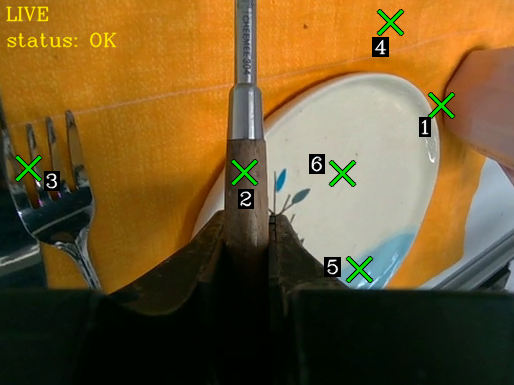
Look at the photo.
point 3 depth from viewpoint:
0.147 meters.
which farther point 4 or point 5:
Point 5.
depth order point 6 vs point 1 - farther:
Point 1.
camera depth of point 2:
0.107 meters.
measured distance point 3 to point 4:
0.185 meters.
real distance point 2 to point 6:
0.150 meters.
